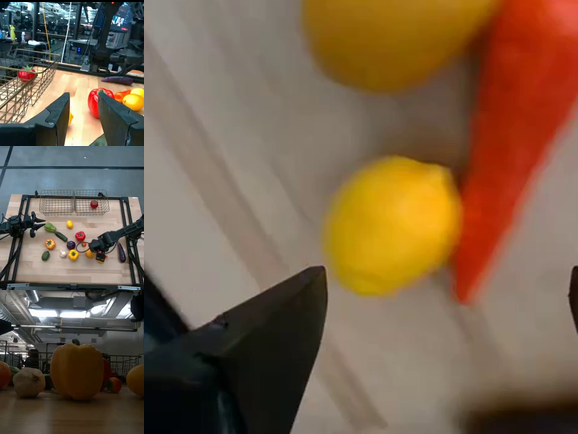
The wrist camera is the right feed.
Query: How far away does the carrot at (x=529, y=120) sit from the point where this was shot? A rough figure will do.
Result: 14 centimeters
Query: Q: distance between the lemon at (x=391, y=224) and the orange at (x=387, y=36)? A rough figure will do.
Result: 7 centimeters
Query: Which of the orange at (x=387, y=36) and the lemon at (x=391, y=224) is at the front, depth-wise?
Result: The orange
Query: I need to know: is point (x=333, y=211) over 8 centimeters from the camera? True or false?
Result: True
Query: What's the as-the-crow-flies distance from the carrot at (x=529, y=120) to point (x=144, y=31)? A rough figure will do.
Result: 17 centimeters
